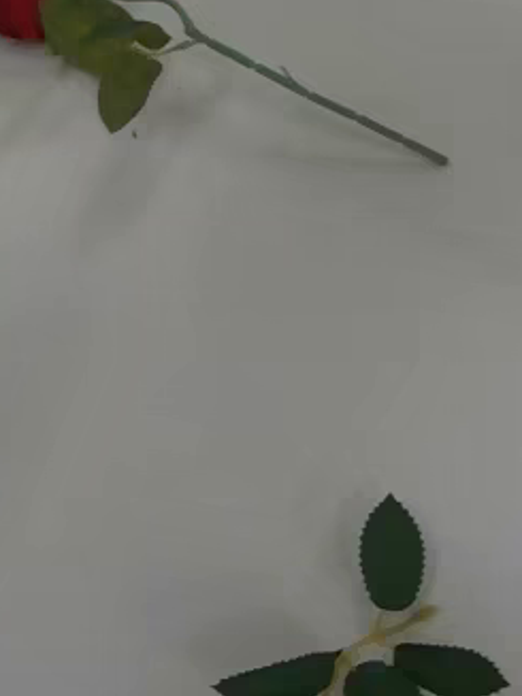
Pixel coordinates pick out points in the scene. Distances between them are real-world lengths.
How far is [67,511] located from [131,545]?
0.031 m

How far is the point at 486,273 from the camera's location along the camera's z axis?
465mm

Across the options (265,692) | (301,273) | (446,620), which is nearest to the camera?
(265,692)

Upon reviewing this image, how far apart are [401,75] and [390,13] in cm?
5.7

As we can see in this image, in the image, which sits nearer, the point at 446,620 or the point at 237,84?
the point at 446,620

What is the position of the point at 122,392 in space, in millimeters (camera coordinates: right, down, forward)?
(-65, 20, 397)

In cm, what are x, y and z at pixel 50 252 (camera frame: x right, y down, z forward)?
(-10.7, -4.9, 42.1)

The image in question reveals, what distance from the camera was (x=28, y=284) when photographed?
1.349 feet

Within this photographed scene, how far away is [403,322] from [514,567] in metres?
0.127

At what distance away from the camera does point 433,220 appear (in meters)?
0.474

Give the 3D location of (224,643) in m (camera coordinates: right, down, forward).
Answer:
(-0.015, 0.120, 0.362)

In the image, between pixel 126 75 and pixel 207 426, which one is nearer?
pixel 207 426

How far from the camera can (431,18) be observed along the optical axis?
54.7 cm

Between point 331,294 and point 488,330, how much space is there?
0.087 metres

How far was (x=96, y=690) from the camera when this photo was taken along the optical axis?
346 millimetres

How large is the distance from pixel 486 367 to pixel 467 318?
0.093 ft

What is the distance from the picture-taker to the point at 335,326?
1.421 feet

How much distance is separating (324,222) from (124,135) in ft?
0.403

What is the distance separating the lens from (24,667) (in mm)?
344

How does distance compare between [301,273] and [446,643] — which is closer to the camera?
[446,643]

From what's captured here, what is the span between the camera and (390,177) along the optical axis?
1.580ft

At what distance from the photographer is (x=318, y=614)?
37.3cm

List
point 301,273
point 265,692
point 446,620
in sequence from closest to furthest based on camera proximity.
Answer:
point 265,692 → point 446,620 → point 301,273
